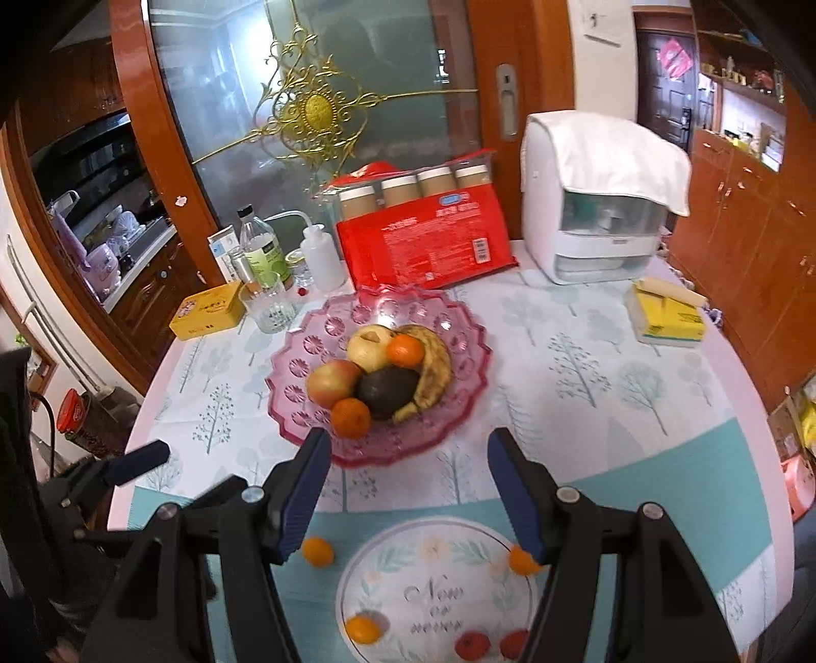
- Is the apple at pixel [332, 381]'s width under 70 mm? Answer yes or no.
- yes
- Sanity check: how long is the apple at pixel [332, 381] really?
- about 71 mm
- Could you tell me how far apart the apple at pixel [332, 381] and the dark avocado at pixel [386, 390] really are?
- about 64 mm
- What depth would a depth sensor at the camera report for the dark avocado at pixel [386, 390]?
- about 361 mm
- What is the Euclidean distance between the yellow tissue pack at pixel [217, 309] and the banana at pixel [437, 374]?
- about 469 mm
